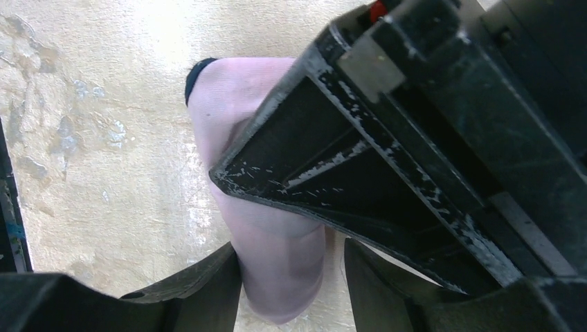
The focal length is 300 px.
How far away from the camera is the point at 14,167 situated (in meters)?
0.145

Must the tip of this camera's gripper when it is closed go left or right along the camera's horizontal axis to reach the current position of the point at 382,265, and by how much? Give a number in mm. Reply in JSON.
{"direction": "right", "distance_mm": 30}

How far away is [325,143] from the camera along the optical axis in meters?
0.083

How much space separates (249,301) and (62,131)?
122mm

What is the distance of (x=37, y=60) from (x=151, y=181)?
0.076m

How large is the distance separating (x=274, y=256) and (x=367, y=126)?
86 mm

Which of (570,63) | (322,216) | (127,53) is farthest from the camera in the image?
(127,53)

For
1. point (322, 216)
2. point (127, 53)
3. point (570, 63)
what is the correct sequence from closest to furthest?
point (570, 63), point (322, 216), point (127, 53)

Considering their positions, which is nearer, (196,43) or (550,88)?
(550,88)

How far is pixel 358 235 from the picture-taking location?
98mm

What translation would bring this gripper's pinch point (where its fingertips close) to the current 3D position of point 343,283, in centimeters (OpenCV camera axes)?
(2.6, 2.5, 1.3)

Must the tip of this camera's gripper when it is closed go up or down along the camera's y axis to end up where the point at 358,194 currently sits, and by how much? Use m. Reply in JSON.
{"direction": "up", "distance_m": 0.028}

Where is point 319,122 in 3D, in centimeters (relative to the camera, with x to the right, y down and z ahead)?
(0.5, -1.2, 7.7)

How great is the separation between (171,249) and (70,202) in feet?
0.179

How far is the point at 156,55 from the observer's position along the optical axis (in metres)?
0.140

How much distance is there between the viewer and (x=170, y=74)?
141 millimetres

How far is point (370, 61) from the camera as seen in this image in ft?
0.151

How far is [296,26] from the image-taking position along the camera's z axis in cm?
14.0

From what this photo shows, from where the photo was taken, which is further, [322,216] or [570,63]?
[322,216]

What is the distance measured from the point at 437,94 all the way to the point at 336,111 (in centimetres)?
2.7

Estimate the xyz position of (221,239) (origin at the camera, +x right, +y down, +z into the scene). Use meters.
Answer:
(-0.040, 0.036, 0.153)

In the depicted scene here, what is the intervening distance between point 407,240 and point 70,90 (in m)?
0.161

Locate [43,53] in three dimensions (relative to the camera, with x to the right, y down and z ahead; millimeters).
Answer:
(-118, -54, 138)

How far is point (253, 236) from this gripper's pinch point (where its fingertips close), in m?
0.025

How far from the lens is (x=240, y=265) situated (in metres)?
0.116

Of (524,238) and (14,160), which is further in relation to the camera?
(14,160)

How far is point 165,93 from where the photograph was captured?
142mm
